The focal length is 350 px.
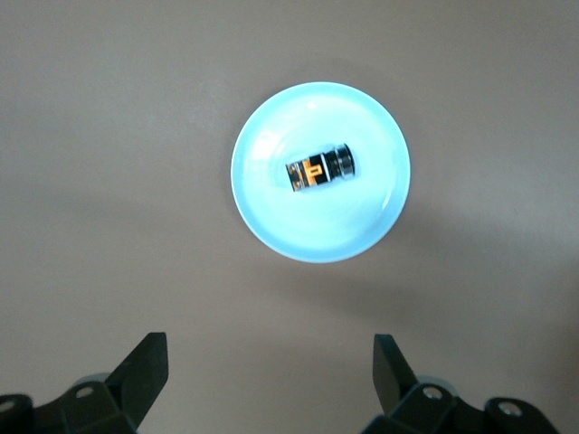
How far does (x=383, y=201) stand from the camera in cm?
37.6

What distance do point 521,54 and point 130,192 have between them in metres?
0.44

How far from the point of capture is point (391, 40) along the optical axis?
360 mm

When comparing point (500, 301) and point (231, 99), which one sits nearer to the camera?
point (231, 99)

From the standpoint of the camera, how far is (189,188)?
1.267 ft

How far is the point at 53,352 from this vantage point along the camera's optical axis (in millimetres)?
417

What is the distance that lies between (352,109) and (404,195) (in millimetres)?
105

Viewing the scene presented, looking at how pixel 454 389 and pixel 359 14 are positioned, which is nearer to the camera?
pixel 359 14

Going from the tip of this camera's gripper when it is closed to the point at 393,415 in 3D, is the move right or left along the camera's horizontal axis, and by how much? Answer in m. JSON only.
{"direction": "right", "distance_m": 0.036}

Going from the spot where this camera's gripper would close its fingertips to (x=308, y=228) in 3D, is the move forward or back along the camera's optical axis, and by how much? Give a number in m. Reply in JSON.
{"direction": "forward", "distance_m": 0.221}

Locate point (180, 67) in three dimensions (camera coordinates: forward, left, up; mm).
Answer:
(368, 118, 162)

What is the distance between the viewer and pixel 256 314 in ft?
1.33

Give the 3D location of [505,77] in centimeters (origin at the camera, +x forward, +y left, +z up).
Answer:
(36.3, -22.3, 15.0)

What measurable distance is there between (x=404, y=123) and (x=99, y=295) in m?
0.40

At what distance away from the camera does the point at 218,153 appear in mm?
380

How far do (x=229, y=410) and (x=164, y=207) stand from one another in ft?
0.84

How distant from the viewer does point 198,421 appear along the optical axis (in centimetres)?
42.6

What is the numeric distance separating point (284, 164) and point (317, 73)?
0.330 ft

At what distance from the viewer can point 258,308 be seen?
0.40 m

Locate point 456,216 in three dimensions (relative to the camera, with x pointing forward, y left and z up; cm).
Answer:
(38.5, -18.1, 0.5)

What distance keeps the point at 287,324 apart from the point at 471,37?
1.202 ft

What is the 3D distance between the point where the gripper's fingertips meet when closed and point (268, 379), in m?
0.28

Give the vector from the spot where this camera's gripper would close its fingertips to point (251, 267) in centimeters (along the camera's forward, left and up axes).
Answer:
(23.3, 3.5, 1.0)

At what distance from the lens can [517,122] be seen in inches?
14.54
